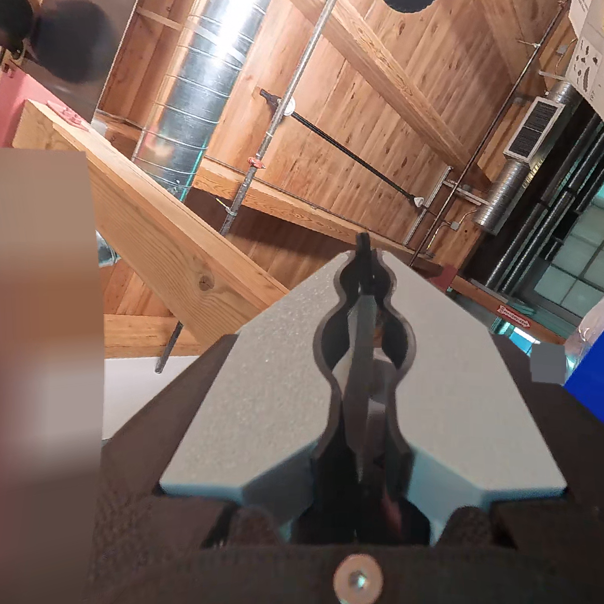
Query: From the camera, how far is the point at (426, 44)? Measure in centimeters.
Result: 351 centimeters.
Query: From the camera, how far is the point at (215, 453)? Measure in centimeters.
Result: 7 centimeters.
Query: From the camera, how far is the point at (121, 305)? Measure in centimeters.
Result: 303 centimeters.
